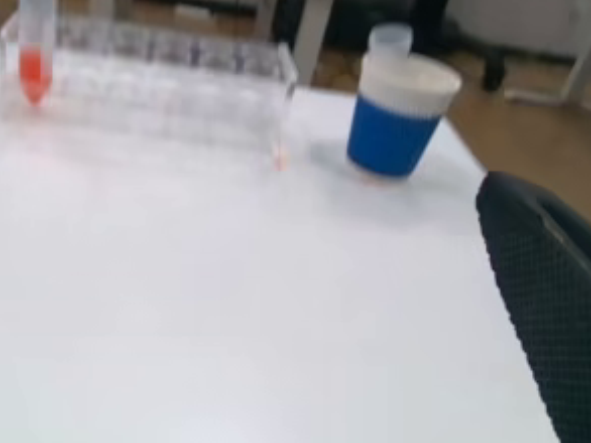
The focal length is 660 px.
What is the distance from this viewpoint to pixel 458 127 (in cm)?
274.0

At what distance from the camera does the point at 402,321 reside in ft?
1.398

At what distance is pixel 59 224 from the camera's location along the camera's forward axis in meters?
0.416

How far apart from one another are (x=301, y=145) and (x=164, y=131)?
124mm

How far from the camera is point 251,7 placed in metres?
3.552

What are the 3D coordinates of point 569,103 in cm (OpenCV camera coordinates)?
(122.6, -54.0, 325.0)

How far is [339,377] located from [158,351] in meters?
0.101

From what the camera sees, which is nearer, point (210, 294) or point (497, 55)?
point (210, 294)

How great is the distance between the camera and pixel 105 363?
0.332 metres

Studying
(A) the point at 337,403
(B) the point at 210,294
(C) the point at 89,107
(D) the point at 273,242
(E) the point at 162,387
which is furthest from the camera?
(C) the point at 89,107

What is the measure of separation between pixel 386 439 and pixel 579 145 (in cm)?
278.0

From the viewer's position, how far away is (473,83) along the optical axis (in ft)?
10.684

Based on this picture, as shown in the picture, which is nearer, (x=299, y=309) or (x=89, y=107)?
(x=299, y=309)

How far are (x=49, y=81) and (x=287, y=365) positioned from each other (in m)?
0.311

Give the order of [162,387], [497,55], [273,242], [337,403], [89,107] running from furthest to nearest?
[497,55], [89,107], [273,242], [337,403], [162,387]

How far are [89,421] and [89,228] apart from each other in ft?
0.514

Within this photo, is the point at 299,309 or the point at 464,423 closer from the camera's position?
the point at 464,423

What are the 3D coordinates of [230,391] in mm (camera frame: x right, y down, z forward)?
(-34, 89, 340)

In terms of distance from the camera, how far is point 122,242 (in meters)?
0.417

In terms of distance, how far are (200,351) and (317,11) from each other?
1.638 meters

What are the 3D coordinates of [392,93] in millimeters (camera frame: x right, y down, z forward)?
(71, -99, 526)

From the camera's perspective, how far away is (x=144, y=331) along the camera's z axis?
1.174 feet

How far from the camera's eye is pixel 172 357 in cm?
34.8
